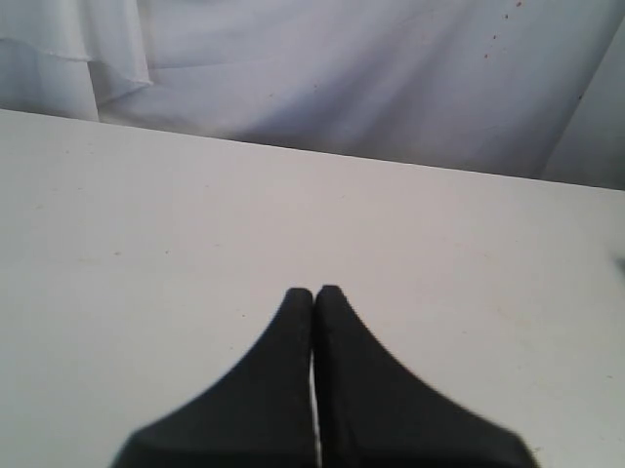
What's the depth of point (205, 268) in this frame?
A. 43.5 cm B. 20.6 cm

A

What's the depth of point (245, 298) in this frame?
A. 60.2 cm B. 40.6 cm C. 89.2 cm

B

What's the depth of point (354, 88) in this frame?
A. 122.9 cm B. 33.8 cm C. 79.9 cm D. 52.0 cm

C

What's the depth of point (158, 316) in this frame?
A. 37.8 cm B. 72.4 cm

A

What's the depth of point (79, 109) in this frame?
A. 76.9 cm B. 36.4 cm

A

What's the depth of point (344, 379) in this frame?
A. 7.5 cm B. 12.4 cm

A

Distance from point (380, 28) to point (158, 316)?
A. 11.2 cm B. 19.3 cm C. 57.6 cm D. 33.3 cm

C

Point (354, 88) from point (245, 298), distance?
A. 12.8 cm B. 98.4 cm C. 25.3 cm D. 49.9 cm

D

